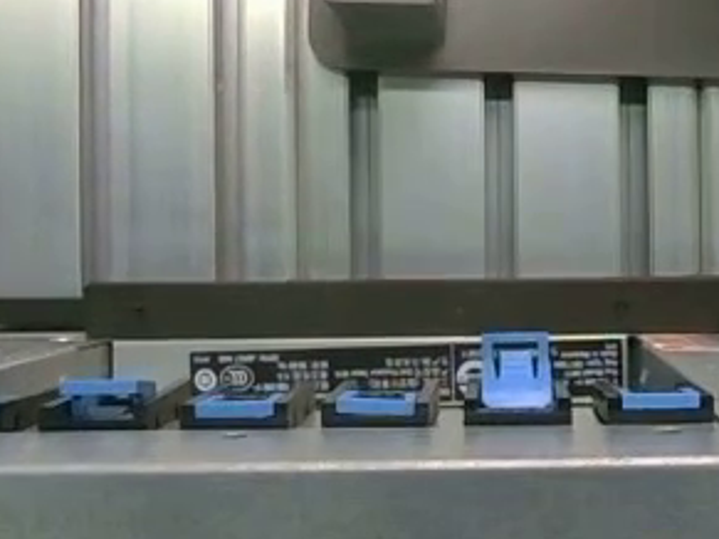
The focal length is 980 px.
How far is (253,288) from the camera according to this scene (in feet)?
0.917

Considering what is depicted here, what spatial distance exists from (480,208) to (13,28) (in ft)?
0.476

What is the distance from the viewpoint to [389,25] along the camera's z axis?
263 mm

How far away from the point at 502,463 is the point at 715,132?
0.624 ft

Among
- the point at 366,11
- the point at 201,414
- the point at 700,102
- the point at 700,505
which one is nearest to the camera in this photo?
the point at 700,505

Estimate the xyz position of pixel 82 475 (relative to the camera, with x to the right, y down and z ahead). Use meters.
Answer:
(-0.033, 0.025, 0.124)

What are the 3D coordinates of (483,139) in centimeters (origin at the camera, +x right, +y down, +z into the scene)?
(3.6, -3.8, 28.3)

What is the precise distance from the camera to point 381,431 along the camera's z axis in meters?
0.138

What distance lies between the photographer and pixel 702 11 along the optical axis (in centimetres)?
26.9

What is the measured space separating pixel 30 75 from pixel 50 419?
0.175m

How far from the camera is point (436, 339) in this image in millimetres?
272

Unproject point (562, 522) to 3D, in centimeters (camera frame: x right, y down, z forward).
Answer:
(2.4, 3.1, 11.6)

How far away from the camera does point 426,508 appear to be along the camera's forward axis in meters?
0.118

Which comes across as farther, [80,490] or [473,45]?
[473,45]

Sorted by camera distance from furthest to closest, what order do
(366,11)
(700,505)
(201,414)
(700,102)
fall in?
(700,102), (366,11), (201,414), (700,505)

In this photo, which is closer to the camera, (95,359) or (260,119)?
(95,359)

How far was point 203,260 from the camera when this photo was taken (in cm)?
29.3

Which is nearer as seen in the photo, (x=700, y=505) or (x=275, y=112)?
(x=700, y=505)

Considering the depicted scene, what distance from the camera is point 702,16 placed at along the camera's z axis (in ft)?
0.883

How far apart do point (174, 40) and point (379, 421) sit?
18.5cm

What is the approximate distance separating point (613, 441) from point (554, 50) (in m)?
0.174

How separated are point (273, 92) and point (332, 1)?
0.049 metres

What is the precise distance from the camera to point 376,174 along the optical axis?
287 mm
